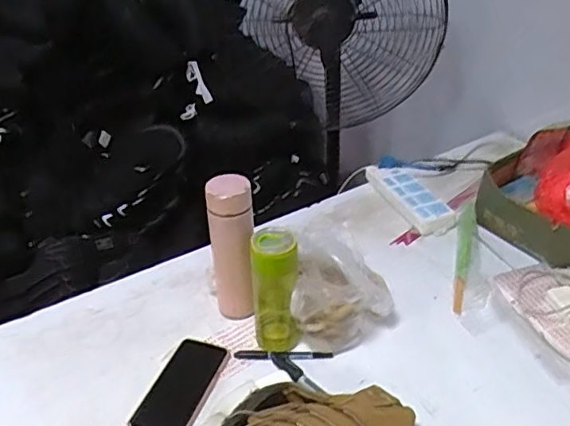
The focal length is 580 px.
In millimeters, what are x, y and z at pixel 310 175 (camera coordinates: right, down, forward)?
(91, -137, 2106)

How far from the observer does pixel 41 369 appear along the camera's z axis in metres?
0.862

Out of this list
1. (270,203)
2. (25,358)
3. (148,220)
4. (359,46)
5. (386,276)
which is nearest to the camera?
(25,358)

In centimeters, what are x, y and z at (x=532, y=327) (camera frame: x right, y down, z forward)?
(38.3, 17.7, 90.1)

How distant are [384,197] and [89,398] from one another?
0.690 meters

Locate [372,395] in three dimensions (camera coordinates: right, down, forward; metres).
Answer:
(0.107, 0.224, 0.713)

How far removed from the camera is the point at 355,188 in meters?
1.292

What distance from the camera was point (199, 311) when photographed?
963mm

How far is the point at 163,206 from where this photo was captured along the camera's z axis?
1.965 metres

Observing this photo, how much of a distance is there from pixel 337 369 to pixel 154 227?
3.534 feet

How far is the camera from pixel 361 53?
1.498 metres

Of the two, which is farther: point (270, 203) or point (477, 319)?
point (270, 203)

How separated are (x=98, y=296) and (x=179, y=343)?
20.0cm

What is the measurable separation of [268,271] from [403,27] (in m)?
0.901

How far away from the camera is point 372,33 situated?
1447 millimetres

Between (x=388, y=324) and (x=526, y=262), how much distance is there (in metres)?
0.303

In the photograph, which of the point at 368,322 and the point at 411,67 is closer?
the point at 368,322

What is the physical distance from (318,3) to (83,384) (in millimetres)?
1024

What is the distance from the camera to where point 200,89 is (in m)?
1.979

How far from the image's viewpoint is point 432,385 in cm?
82.6

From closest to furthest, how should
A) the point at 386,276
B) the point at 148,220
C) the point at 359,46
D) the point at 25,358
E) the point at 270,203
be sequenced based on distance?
the point at 25,358, the point at 386,276, the point at 359,46, the point at 148,220, the point at 270,203

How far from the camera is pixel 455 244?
1086mm

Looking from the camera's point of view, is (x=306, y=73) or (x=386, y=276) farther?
(x=306, y=73)
